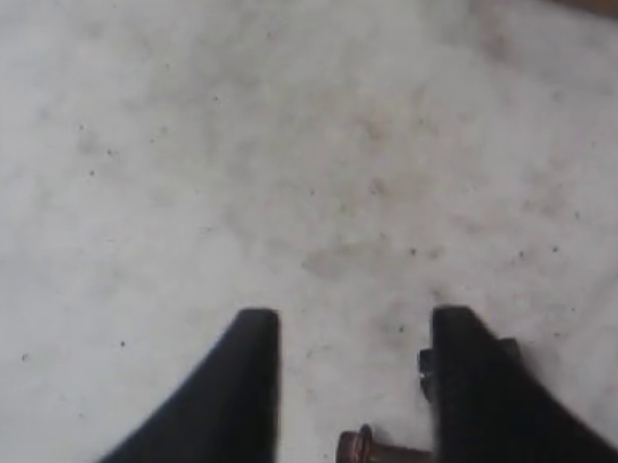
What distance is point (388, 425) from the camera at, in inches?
11.0 in

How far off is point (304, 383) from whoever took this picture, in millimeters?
293 mm

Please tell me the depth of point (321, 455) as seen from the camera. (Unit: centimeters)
28.7 cm

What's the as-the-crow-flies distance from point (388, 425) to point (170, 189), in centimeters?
12.7 cm

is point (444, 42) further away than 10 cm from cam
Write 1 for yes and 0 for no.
1

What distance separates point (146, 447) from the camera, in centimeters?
8.2 cm

